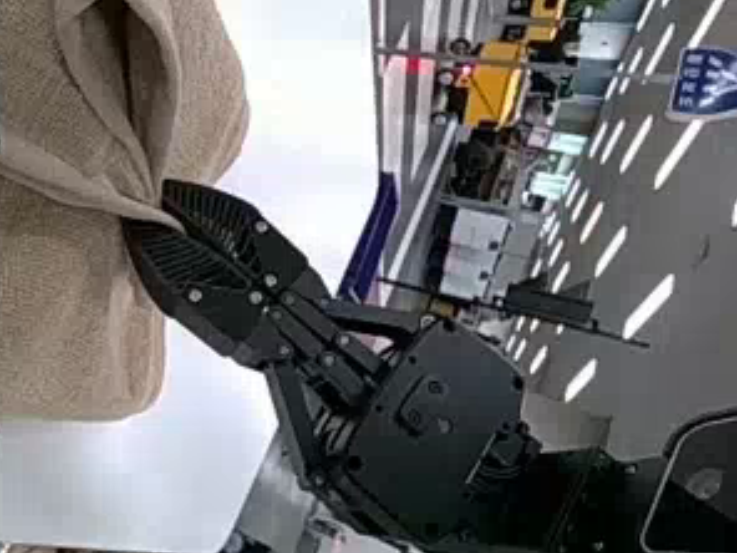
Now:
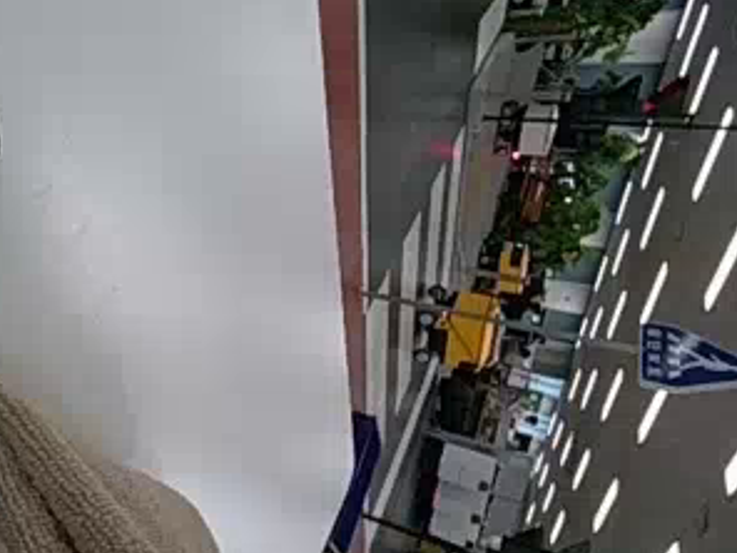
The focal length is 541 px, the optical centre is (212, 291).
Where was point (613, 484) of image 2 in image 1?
[621, 231]
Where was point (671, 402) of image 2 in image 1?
[700, 138]
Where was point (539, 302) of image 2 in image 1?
[571, 51]
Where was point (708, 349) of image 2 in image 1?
out of view
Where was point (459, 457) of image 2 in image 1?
[471, 220]
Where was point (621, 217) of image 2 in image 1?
out of view
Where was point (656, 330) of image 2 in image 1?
[697, 56]
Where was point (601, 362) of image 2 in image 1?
[630, 112]
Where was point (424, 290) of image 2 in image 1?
[446, 44]
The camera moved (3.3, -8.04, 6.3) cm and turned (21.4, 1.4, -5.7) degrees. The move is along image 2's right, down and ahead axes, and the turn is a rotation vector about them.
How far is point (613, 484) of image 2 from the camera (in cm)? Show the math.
Same point in image 1: (621, 231)
Lens distortion: small
Corrected for the turn = (621, 231) rotated by (-21.4, -1.4, 5.7) degrees = (611, 478)
Disparity in y = 478 − 484 = -6 px, too small to triangulate
Depth by eye ≈ 619.6 cm
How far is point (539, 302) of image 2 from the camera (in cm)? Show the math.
Same point in image 1: (571, 51)
Lens distortion: small
Corrected for the turn = (571, 51) rotated by (-21.4, -1.4, 5.7) degrees = (537, 301)
Disparity in x = 537 − 539 = -2 px, too small to triangulate
Depth by eye ≈ 773.5 cm
